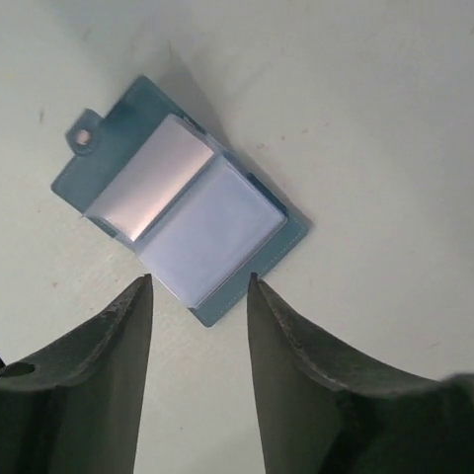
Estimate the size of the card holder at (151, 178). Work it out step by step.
True size ~ 17.3 cm
Edge pixels: (81, 117), (254, 272)
Size in pixels = sqrt((254 - 81)**2 + (272 - 117)**2) = 232 px
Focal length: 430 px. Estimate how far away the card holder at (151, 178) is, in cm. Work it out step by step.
Distance = focal length * true size / size in pixels = 430 * 17.3 / 232 = 32.1 cm
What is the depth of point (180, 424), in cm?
33.8
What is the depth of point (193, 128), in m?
0.298
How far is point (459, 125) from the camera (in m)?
0.270
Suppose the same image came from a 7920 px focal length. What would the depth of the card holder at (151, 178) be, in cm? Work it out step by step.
Distance = focal length * true size / size in pixels = 7920 * 17.3 / 232 = 590.6 cm
